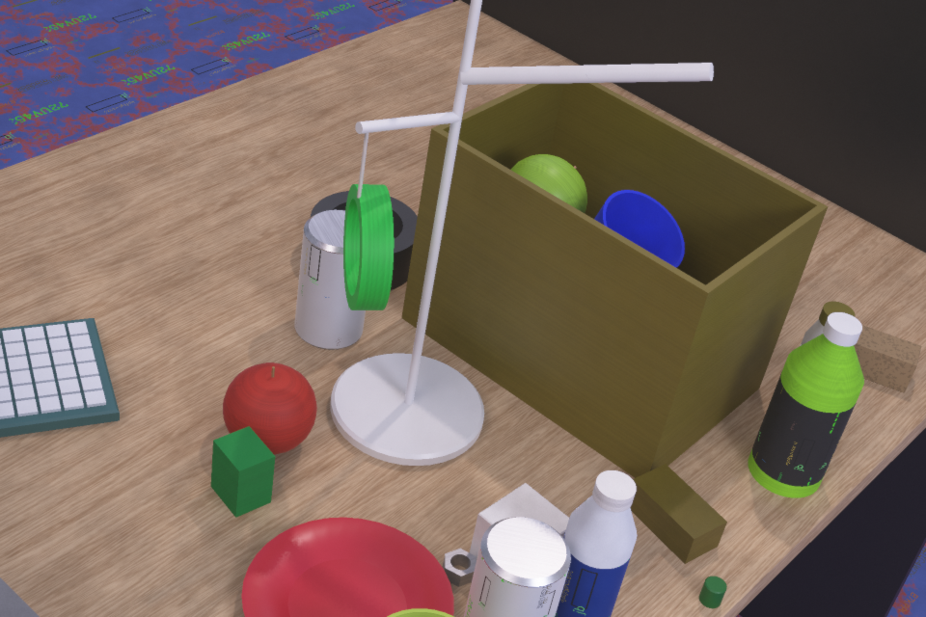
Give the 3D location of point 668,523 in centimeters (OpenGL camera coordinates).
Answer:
(17.5, -18.2, -118.3)

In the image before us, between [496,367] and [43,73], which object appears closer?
[496,367]

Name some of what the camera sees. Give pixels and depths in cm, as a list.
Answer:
- bottle [599,548]: 102.9 cm
- box [886,359]: 139.3 cm

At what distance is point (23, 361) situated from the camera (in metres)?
1.230

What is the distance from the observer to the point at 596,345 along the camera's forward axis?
1.219 metres

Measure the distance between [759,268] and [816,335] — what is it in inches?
6.03

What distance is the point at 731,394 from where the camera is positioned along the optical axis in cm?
131.4

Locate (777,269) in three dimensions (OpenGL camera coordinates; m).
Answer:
(0.276, 0.034, -1.224)

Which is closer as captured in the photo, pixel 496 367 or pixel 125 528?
pixel 125 528

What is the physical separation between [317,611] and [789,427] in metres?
0.442

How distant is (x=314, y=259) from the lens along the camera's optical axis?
1.265 m

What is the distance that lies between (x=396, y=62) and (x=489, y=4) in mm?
207

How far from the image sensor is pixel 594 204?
1.415 meters

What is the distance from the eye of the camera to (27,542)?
43.12 inches

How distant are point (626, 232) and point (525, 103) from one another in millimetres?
162

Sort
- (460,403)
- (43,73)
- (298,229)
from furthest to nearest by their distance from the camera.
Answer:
(43,73) → (298,229) → (460,403)

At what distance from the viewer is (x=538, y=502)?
113.3 cm

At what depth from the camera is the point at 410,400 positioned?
126.1cm
